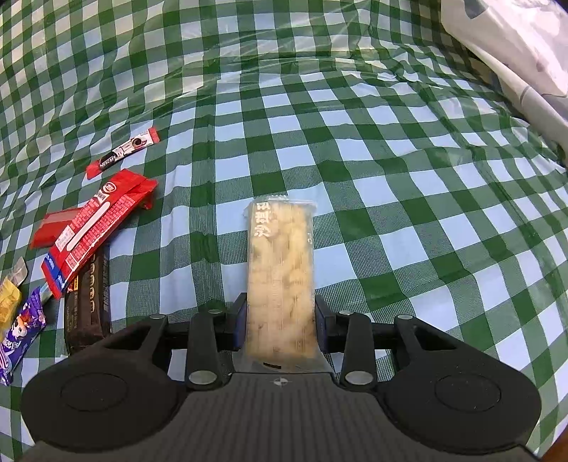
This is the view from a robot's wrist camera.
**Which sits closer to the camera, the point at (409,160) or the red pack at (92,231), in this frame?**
The red pack at (92,231)

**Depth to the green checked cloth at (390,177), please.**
About 22.6 cm

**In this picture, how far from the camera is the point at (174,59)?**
About 33.4 cm

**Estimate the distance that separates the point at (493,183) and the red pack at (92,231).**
About 39.8 cm

